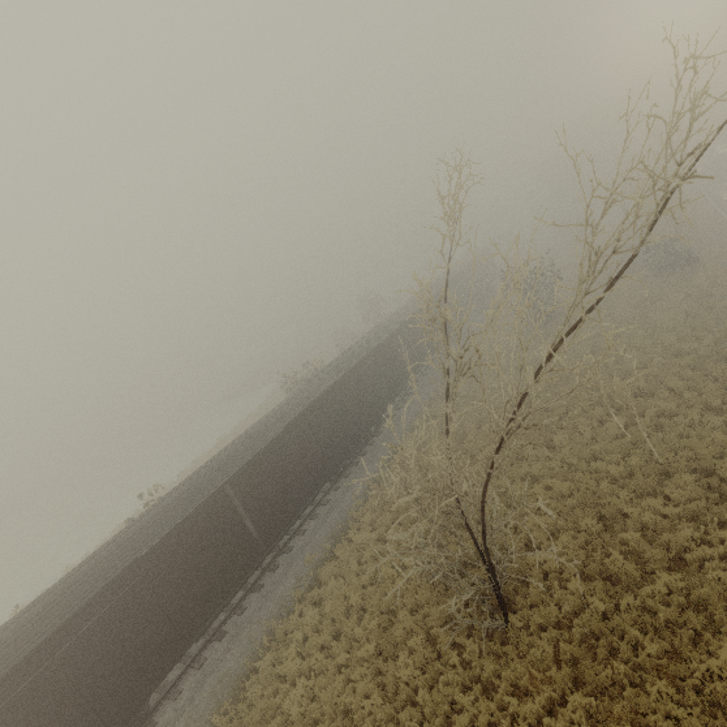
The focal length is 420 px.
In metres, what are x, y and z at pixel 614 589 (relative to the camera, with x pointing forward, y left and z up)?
(11.08, -6.48, -5.88)

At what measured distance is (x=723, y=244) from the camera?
31.5 meters

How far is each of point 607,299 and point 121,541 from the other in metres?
33.1

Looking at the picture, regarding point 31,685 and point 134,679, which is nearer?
point 31,685

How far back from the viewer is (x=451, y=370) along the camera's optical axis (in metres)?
31.9

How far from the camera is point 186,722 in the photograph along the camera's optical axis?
42.0 feet

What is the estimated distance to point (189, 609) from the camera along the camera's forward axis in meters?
14.1

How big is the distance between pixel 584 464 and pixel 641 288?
20.9 meters

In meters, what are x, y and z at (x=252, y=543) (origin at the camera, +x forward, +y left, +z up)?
(16.49, 4.46, -7.16)

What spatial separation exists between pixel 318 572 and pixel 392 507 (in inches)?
159

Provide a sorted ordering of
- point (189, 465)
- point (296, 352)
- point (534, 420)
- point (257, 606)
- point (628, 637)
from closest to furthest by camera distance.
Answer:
point (628, 637) → point (257, 606) → point (534, 420) → point (189, 465) → point (296, 352)

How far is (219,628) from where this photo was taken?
15.7m

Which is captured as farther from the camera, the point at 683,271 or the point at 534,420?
the point at 683,271

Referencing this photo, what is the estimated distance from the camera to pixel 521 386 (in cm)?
2499

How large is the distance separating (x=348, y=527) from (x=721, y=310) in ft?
72.1

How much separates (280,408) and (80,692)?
1262 centimetres

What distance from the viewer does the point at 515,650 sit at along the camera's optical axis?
10.9 meters

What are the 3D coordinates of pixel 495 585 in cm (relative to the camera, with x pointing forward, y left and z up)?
(1075, -333, -565)

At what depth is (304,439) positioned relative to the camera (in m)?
20.0

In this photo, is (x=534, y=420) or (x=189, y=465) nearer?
(x=534, y=420)

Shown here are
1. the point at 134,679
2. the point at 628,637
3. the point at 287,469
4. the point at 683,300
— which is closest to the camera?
the point at 628,637
